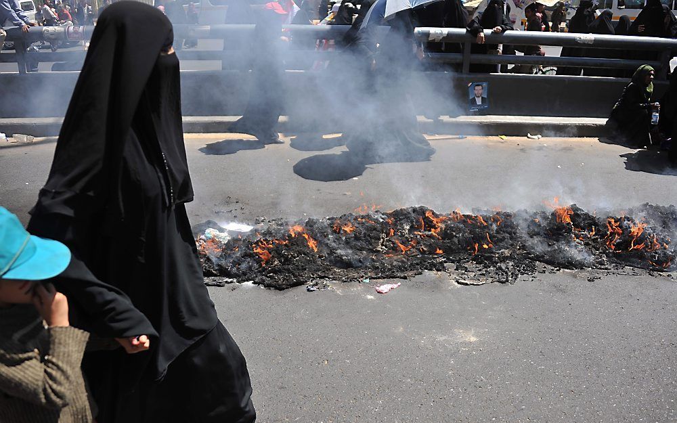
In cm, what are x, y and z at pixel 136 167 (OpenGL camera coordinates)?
(-62, 13, -177)

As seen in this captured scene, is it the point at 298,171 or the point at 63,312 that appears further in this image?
the point at 298,171

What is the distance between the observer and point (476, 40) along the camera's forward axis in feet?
28.1

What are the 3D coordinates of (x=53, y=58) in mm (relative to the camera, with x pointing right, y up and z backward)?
(-4282, 2296, -8680)

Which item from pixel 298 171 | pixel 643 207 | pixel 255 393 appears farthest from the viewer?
pixel 298 171

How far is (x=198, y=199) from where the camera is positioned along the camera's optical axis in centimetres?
598

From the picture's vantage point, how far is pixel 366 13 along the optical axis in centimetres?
718

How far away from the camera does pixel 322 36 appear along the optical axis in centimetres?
870

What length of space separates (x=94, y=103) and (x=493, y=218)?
4.05m

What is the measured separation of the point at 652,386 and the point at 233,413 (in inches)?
92.5

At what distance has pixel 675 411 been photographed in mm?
3000

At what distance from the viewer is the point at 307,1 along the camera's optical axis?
11117mm

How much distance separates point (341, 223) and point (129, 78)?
3.41 metres

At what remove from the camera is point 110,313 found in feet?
5.59

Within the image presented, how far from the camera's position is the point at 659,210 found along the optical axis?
17.7 ft

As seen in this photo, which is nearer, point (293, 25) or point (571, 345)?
point (571, 345)

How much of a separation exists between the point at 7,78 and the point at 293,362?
743cm

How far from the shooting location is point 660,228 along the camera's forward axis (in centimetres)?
509

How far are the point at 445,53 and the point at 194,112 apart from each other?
3.97 metres

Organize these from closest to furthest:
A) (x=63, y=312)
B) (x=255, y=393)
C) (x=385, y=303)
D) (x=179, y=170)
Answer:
1. (x=63, y=312)
2. (x=179, y=170)
3. (x=255, y=393)
4. (x=385, y=303)

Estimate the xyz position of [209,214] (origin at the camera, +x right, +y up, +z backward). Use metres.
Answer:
(-1.24, -0.03, -5.58)

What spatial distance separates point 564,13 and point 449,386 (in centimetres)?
1577

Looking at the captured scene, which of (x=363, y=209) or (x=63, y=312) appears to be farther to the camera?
(x=363, y=209)
